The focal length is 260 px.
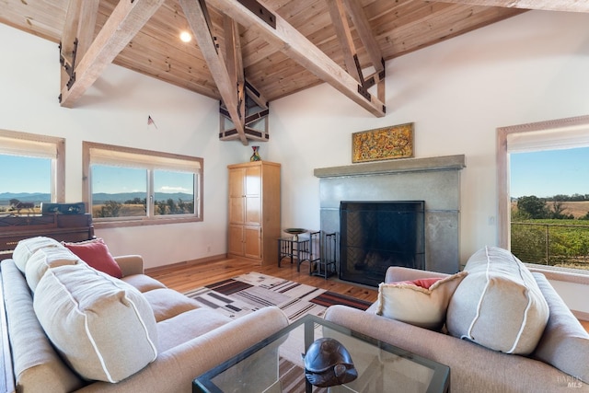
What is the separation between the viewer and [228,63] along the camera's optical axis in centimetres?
383

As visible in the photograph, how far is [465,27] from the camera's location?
124 inches

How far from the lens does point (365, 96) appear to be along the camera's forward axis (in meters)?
3.31

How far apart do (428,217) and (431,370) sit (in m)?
2.66

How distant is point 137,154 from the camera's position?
13.1 feet

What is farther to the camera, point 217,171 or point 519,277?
point 217,171

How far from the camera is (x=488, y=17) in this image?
9.79ft

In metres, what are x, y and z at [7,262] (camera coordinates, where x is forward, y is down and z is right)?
(1.85, 0.48, -2.08)

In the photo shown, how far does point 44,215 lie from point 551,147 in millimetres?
5575

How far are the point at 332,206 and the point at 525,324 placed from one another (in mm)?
3209

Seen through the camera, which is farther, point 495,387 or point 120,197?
point 120,197

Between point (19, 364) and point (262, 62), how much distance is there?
175 inches

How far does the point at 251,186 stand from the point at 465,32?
381 centimetres

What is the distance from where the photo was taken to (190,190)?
4730 millimetres

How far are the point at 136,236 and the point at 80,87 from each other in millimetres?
2122

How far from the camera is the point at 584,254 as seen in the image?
2.84 metres

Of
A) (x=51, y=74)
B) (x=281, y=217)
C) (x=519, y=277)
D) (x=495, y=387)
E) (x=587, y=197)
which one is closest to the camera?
(x=495, y=387)

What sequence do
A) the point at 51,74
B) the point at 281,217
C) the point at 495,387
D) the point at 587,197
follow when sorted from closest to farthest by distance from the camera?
the point at 495,387
the point at 587,197
the point at 51,74
the point at 281,217

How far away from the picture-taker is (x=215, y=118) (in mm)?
4977

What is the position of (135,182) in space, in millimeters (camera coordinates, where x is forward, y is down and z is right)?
(4059, -219, -2520)

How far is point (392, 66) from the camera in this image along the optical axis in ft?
12.2

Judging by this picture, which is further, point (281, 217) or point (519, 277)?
point (281, 217)

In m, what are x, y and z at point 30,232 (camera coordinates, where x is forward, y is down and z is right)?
(2.73, 0.38, -2.81)
